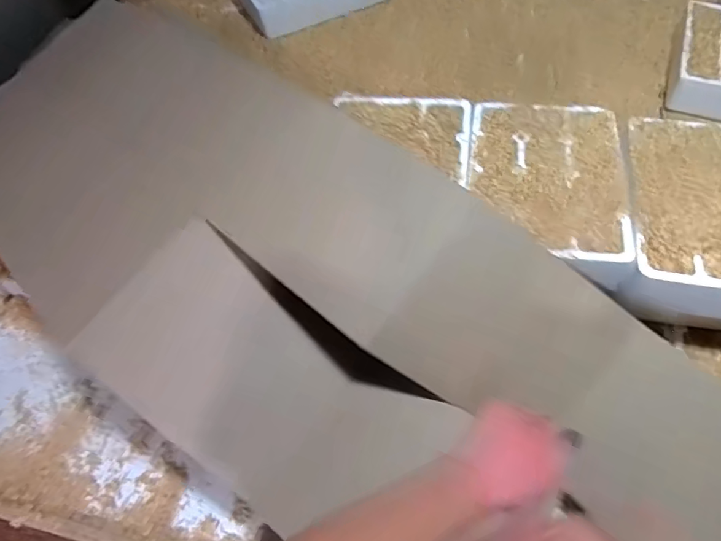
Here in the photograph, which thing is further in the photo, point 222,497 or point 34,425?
point 34,425

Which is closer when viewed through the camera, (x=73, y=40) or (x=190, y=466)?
(x=190, y=466)

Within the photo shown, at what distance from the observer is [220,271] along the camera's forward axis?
578mm

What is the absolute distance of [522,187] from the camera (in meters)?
0.545

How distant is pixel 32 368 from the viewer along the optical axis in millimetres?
770

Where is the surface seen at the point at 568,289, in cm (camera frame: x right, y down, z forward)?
(22.0, 1.9, 48.1)

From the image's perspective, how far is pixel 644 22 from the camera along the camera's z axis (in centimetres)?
85.8

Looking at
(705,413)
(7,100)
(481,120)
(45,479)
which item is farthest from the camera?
(7,100)

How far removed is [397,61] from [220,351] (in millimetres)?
647

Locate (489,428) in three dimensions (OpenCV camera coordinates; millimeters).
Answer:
(120, 141, 433)

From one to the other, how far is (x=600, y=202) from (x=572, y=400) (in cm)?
22.0

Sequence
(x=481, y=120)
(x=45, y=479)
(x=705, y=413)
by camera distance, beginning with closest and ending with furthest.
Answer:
1. (x=705, y=413)
2. (x=481, y=120)
3. (x=45, y=479)

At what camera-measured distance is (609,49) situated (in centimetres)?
84.3

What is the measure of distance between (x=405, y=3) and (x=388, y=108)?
1.754 ft

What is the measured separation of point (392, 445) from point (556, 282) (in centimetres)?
24.8

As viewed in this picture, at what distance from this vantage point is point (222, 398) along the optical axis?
610 millimetres

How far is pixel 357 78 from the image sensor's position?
3.016 feet

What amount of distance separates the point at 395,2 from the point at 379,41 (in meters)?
0.124

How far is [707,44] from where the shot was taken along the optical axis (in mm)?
724

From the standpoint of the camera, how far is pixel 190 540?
0.617 meters

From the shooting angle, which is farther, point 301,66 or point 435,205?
point 301,66

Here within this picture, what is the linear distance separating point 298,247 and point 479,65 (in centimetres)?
58.7

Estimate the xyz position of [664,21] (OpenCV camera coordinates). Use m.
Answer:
(0.607, -0.496, 0.851)
